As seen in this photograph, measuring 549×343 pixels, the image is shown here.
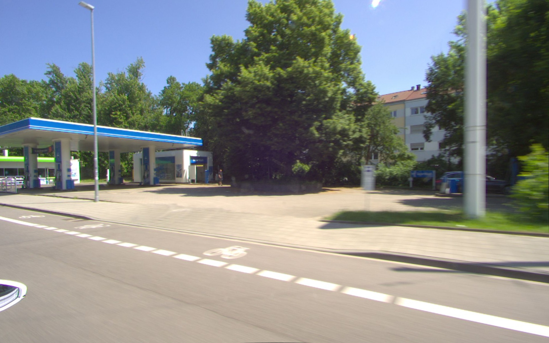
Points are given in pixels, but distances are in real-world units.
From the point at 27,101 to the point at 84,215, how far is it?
236ft

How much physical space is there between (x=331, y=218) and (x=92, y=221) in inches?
330

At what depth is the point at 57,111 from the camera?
54.8 metres

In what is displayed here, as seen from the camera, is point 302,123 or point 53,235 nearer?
point 53,235

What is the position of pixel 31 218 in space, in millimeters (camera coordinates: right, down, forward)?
(-9424, 1555, 10888)

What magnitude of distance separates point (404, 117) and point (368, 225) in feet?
142

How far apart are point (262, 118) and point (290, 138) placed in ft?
8.70

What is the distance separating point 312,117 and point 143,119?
48.5m

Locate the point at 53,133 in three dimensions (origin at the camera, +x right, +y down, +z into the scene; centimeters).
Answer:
(-1844, -345, 2340)

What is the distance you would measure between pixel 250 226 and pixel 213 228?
1.09 m

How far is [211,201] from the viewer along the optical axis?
49.5 ft

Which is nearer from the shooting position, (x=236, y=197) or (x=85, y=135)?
(x=236, y=197)

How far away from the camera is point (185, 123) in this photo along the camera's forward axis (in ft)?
172

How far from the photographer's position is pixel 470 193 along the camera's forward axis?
7.23m

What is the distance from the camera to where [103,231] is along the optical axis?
324 inches

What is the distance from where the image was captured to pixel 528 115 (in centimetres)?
1272

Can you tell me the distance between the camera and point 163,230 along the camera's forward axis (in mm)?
8484

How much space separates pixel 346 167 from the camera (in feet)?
108

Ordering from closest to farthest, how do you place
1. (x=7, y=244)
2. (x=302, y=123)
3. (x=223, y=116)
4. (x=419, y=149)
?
(x=7, y=244) < (x=302, y=123) < (x=223, y=116) < (x=419, y=149)

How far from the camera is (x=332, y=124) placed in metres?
19.8

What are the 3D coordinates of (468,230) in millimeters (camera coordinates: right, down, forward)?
(4504, 1211, 6535)

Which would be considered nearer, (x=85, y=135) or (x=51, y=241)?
(x=51, y=241)

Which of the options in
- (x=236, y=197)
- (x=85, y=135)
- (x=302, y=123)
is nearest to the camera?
(x=236, y=197)
